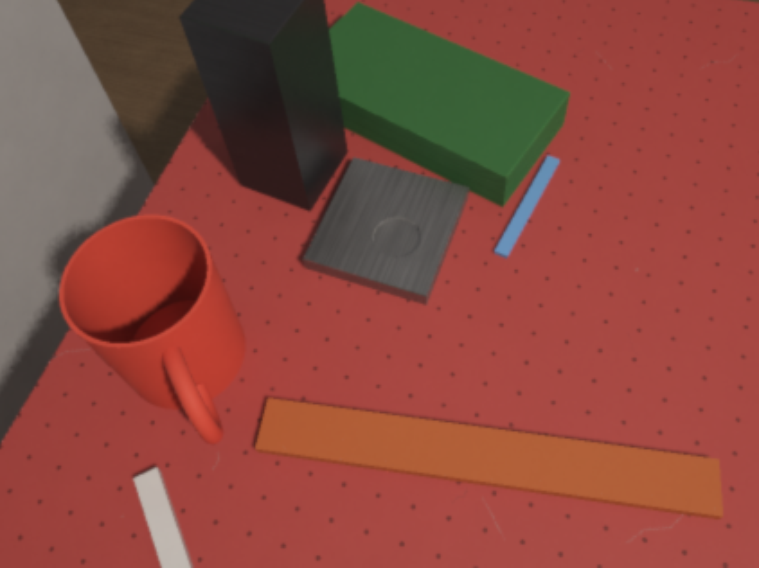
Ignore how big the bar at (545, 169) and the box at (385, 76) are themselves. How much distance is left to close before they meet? 0.2 in
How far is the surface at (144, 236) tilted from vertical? 1°
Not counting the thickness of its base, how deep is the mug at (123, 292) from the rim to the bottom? 3.4 in
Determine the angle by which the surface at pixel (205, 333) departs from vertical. 1°
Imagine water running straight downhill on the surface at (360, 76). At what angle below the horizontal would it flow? 0°
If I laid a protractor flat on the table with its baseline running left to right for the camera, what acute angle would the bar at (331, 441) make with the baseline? 9°
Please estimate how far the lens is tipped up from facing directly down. 30°
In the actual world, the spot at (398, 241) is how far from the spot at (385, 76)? 4.8 in
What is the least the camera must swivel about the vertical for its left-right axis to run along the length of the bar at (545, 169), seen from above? 61°
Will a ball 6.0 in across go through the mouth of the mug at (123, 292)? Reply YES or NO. NO
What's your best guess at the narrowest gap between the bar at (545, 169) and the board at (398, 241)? 1.1 in
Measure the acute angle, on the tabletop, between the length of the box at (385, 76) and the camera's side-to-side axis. 35°
